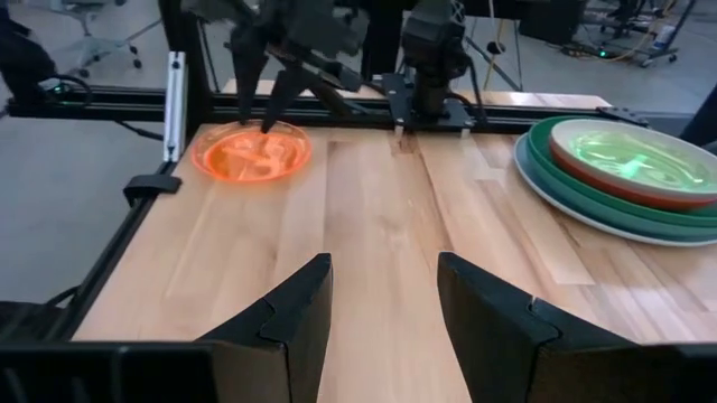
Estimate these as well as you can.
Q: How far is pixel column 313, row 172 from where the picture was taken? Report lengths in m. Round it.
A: about 0.47 metres
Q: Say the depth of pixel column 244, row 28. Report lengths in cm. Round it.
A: about 33 centimetres
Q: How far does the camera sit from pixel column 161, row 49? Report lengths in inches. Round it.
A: about 117 inches
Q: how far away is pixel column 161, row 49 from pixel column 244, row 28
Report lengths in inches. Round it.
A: about 128 inches
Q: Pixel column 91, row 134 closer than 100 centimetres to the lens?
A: no
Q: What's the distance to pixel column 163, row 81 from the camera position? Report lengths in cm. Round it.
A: about 252 centimetres
